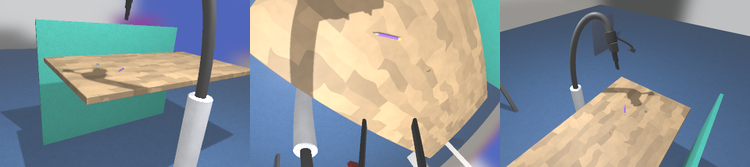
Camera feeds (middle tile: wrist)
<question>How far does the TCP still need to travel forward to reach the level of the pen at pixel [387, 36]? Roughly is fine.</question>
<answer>12 in along the approach axis.</answer>
